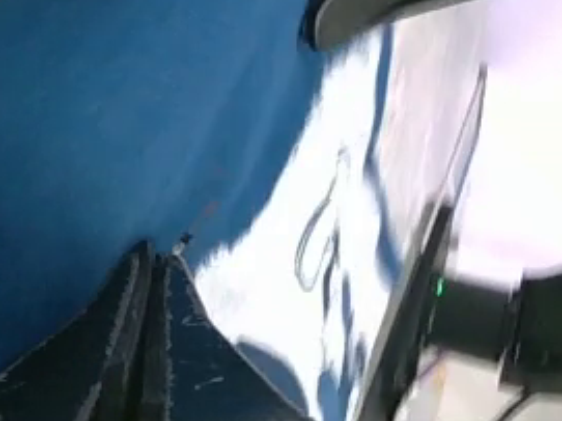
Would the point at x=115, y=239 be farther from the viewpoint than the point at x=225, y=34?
no

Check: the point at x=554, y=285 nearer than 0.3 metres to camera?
no

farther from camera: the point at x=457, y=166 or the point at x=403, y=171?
the point at x=457, y=166

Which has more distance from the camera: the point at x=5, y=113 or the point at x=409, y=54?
the point at x=409, y=54

